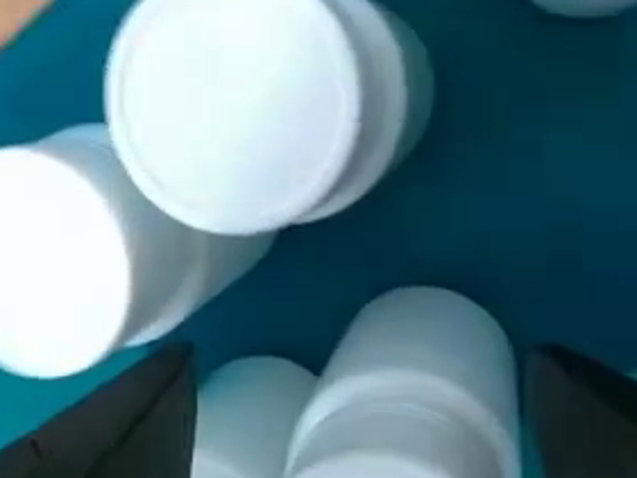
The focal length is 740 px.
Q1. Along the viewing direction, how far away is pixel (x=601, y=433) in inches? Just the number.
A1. 3.3

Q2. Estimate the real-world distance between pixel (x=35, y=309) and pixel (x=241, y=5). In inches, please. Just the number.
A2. 1.9

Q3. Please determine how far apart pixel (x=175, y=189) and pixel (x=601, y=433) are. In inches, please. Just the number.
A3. 2.3

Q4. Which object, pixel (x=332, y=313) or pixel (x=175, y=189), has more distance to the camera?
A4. pixel (x=332, y=313)

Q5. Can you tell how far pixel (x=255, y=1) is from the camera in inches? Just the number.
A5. 3.2

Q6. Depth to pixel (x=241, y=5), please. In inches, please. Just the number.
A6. 3.2

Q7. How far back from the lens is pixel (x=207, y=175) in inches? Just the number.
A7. 3.4

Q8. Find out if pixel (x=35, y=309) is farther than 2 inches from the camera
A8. Yes.

